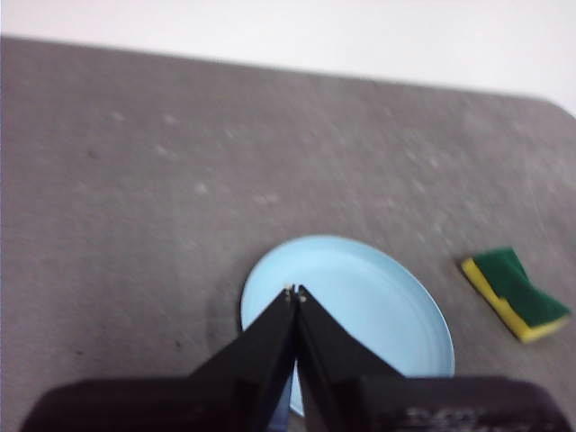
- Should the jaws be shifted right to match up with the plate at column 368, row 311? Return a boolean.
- true
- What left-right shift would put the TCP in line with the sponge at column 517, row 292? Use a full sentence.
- Laterally, the sponge at column 517, row 292 lies away from the gripper tips by 0.239 m to the right.
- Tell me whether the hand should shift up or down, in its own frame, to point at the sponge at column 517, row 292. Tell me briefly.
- You'd move down.
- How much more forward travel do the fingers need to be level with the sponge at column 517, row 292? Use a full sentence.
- Depth-wise, along the approach, the sponge at column 517, row 292 lies in front of the fingers by 0.272 m.
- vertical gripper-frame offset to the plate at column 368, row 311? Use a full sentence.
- The up/down move of the end effector in its own frame that lines it up with the plate at column 368, row 311 is 0.164 m down.
